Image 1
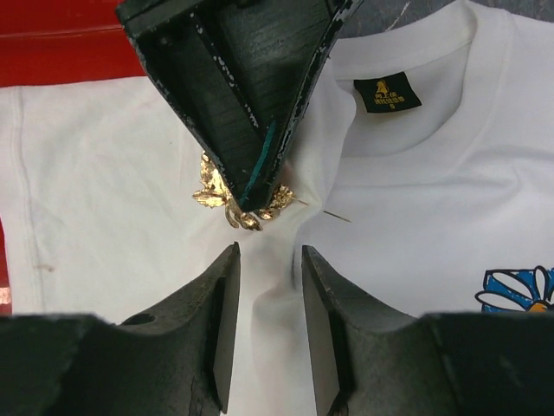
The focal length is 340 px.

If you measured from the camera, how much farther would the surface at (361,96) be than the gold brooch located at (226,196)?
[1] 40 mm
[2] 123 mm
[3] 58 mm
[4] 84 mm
4

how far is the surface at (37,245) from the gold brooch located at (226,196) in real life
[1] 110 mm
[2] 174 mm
2

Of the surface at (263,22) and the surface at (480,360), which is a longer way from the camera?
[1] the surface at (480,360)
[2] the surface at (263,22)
2

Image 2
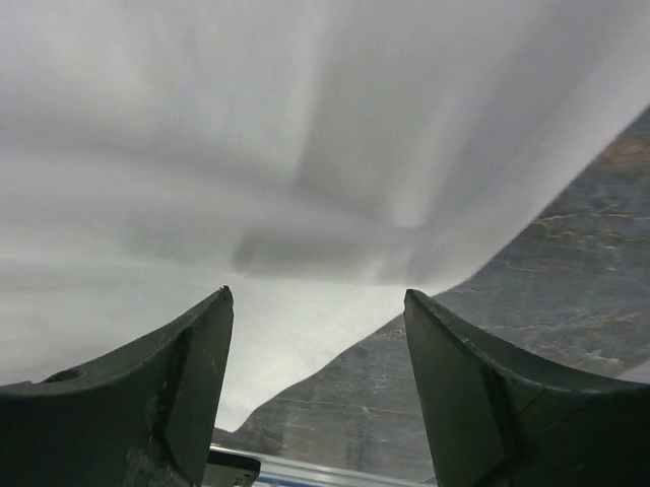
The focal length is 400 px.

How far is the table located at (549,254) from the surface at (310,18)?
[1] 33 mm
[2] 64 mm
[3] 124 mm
3

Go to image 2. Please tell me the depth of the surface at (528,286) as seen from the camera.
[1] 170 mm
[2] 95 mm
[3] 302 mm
1

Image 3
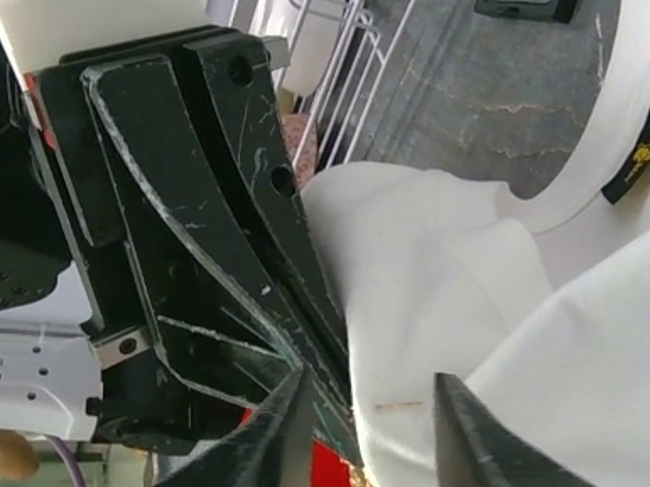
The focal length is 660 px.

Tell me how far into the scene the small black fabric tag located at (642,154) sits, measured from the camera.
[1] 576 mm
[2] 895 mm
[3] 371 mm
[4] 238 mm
4

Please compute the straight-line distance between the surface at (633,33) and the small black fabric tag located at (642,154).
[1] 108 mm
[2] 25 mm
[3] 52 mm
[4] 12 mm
3

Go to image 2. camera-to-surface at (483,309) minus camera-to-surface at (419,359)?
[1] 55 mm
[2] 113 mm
1

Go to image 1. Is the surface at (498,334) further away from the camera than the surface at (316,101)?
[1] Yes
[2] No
2

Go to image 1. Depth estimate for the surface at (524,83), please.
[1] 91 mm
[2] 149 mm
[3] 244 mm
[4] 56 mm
3

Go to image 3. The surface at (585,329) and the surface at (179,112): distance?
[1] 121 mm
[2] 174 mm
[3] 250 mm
1

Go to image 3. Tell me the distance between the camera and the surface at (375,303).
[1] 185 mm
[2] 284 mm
1

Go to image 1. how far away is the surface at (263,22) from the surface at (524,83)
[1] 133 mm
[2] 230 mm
2

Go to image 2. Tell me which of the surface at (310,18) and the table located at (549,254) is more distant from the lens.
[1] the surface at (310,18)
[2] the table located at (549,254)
2

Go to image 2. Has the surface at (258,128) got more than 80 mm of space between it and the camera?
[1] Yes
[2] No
1

